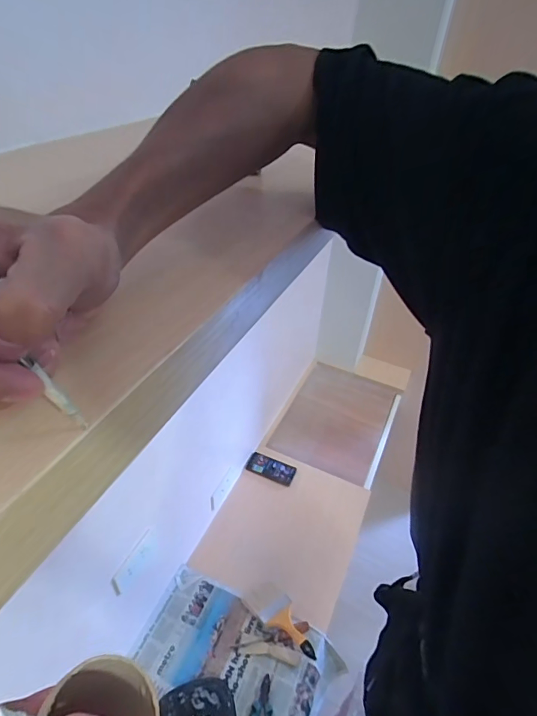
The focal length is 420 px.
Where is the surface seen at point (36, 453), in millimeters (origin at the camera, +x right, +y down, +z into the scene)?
(-87, 36, 157)

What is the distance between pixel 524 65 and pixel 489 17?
0.175m

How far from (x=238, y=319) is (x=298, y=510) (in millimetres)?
1203

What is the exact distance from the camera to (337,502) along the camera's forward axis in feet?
4.468

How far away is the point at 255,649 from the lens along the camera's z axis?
1007 millimetres

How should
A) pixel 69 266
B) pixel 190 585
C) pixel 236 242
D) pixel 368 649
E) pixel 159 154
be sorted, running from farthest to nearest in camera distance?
pixel 368 649 > pixel 190 585 > pixel 236 242 > pixel 159 154 > pixel 69 266

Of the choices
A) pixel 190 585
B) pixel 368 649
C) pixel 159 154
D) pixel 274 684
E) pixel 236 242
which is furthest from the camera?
pixel 368 649

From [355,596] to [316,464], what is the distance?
0.748 metres

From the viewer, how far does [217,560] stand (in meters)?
1.253

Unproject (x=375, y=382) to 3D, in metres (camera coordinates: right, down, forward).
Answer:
(0.447, 0.102, 1.750)

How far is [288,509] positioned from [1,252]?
1321mm

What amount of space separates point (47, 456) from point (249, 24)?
126.8 centimetres

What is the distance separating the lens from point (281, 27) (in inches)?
46.27

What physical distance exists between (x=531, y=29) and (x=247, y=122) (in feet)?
4.244

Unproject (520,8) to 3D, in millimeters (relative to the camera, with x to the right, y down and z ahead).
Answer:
(637, -883, 1056)

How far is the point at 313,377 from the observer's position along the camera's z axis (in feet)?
5.746

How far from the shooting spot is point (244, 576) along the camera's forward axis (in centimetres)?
125.7

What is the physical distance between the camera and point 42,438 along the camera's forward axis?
0.531 ft

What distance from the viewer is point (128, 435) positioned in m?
0.193

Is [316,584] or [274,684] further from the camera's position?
[316,584]

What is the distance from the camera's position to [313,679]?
0.980 metres

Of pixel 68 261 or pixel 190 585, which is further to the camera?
pixel 190 585
